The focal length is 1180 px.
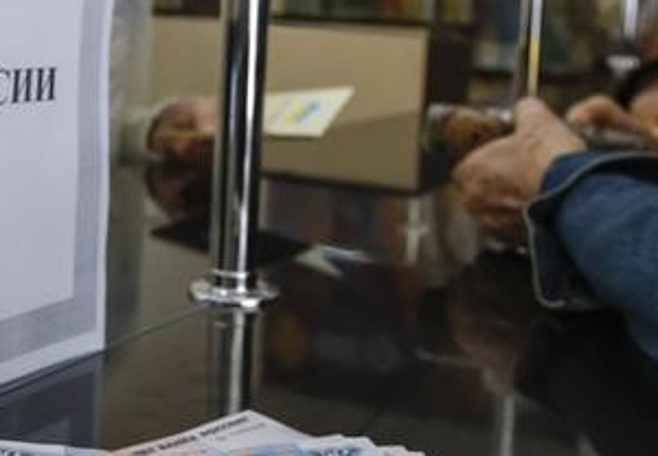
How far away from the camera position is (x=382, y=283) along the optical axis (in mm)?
840

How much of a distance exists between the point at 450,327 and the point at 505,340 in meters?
0.03

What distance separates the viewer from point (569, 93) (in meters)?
3.90

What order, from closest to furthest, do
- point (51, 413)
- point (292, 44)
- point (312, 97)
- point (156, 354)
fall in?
point (51, 413)
point (156, 354)
point (312, 97)
point (292, 44)

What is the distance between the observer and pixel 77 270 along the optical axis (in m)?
0.57

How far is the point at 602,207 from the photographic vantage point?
78 cm

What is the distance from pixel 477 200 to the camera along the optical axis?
3.16 ft

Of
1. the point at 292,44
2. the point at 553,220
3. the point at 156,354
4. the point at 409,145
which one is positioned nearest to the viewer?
the point at 156,354

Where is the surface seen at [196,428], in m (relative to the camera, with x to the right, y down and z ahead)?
(-0.06, 0.09, 0.51)

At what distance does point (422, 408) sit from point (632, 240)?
0.22 metres

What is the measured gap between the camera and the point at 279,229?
3.27 ft

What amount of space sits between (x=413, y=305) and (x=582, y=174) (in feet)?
0.48

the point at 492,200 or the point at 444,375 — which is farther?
the point at 492,200

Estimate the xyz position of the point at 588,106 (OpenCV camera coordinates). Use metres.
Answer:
(0.32, -0.15, 1.47)

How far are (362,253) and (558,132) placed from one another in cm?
18

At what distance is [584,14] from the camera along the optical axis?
18.4 ft

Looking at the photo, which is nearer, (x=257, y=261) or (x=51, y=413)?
(x=51, y=413)

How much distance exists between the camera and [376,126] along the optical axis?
187cm

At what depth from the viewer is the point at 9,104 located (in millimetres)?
504

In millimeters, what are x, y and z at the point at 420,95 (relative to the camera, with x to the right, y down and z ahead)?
(235, -346, 3068)

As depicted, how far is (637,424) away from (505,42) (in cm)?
524

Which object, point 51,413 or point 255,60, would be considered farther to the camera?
point 255,60

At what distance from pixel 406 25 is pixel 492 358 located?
2842 mm
